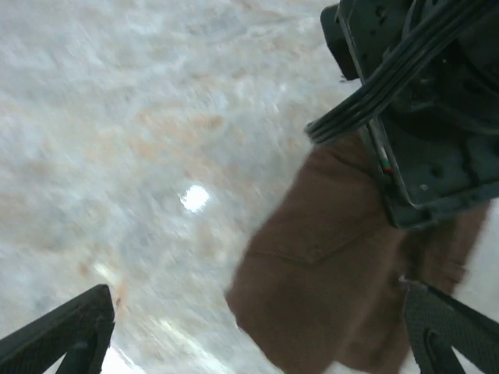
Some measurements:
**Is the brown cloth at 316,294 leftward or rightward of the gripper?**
right

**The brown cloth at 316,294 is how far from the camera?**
184 mm

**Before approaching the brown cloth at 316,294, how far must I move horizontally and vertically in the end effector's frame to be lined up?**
right by 36 mm, down by 65 mm

